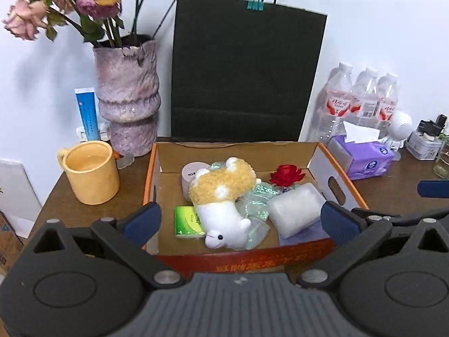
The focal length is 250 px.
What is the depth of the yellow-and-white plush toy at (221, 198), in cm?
36.3
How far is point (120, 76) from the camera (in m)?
0.399
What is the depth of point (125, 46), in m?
0.382
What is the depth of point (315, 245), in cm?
31.0
